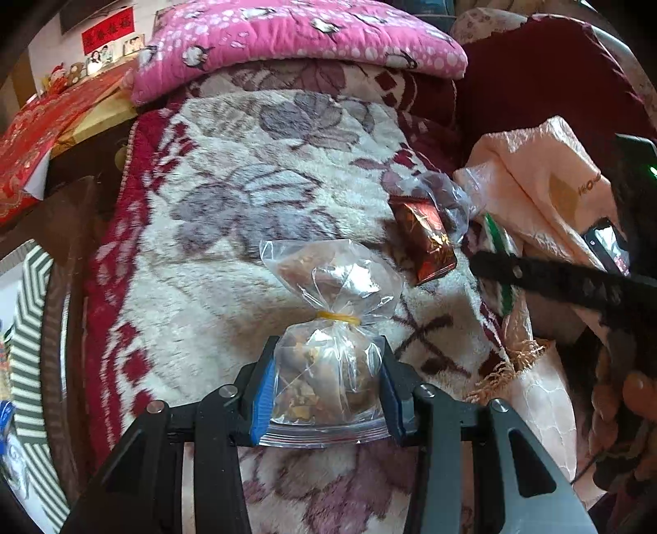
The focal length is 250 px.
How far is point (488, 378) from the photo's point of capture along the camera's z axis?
16.7 centimetres

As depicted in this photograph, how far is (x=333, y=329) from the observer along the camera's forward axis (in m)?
0.107

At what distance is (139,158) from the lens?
22.6cm

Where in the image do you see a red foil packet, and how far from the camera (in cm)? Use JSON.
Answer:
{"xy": [424, 242], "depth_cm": 18.1}

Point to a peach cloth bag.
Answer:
(546, 197)

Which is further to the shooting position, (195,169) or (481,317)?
(195,169)

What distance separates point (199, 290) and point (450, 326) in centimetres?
18.8

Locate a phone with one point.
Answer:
(607, 242)

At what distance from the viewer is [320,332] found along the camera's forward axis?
0.105 metres

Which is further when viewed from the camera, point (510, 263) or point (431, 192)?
point (431, 192)

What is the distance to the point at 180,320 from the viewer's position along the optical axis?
0.149m

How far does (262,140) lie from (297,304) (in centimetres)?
19.6

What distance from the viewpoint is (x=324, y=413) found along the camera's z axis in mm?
95

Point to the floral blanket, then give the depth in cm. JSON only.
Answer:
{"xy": [229, 205], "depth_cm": 19.5}

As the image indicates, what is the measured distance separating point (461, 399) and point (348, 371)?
0.123 meters

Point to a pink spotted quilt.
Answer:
[287, 44]

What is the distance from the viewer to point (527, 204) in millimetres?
196

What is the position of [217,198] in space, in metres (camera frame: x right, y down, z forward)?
(-0.095, -0.067, 0.196)

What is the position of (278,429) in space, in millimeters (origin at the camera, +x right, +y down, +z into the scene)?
(-21, 63, 90)

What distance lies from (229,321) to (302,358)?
7.8 cm

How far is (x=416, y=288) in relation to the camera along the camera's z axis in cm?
18.5

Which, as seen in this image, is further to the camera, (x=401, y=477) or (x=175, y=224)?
(x=175, y=224)
